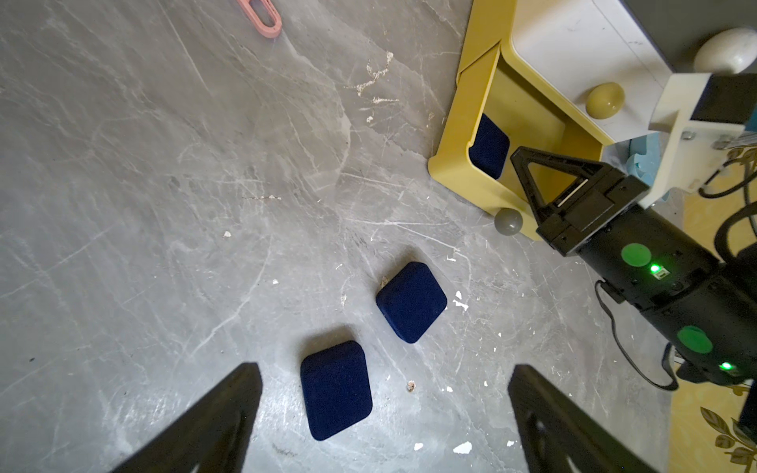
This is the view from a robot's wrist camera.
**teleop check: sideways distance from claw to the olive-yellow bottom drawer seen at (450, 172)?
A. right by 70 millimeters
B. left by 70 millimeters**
A.

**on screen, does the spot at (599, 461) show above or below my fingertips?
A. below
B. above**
A.

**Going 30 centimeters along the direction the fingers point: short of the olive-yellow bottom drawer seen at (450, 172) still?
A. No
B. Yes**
A.

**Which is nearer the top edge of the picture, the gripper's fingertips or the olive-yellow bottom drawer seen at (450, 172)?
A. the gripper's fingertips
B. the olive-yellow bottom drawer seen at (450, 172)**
B.

